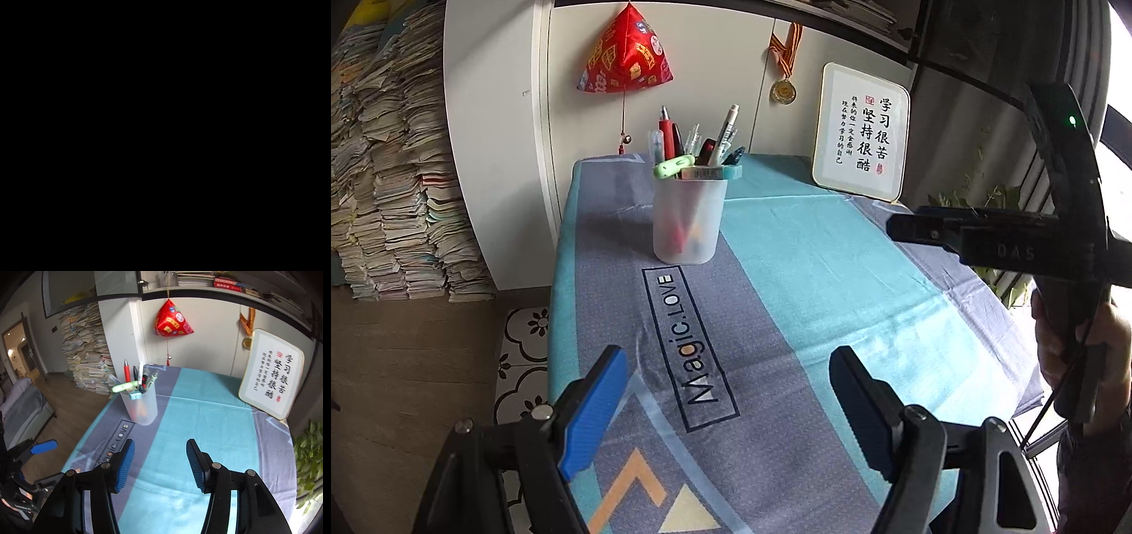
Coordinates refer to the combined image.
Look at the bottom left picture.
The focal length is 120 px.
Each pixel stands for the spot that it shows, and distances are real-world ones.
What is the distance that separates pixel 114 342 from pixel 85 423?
2.503ft

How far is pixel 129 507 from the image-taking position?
6.60 inches

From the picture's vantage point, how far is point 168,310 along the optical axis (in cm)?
41.8

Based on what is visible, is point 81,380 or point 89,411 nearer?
point 89,411

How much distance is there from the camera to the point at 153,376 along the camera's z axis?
240 mm

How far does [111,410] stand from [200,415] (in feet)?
0.813

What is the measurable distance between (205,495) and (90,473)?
0.656 ft

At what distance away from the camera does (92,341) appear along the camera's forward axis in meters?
0.821

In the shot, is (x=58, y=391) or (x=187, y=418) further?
(x=58, y=391)

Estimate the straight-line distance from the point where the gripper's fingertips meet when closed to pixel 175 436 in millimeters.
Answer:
147

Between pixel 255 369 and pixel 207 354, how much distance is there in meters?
0.360

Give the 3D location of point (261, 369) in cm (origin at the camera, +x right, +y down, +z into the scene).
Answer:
(29.3, -11.6, 25.9)

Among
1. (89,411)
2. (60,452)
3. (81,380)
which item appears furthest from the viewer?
(81,380)

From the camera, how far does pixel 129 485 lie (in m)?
0.199

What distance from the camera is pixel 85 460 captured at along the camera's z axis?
23.5 cm

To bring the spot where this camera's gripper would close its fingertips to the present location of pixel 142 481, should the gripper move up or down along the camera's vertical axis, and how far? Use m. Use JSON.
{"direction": "down", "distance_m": 0.099}

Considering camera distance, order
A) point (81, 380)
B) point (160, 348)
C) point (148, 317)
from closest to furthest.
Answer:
1. point (148, 317)
2. point (160, 348)
3. point (81, 380)

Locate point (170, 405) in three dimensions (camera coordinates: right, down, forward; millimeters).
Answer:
(27, -9, 338)

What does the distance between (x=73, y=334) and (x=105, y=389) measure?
70.7cm

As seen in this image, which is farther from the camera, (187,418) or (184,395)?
(184,395)

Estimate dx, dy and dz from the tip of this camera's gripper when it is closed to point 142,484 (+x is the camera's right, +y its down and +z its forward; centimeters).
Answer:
(-3.3, 10.4, 7.1)

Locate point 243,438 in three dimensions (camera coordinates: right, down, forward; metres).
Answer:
(0.197, 0.069, 0.243)

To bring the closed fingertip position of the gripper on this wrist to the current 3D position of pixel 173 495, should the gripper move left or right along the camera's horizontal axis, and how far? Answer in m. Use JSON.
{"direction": "right", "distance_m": 0.023}

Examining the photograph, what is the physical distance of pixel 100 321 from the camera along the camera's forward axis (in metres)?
0.637

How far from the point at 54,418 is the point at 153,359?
1347mm

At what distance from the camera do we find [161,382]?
419 mm

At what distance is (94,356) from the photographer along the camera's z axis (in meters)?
0.938
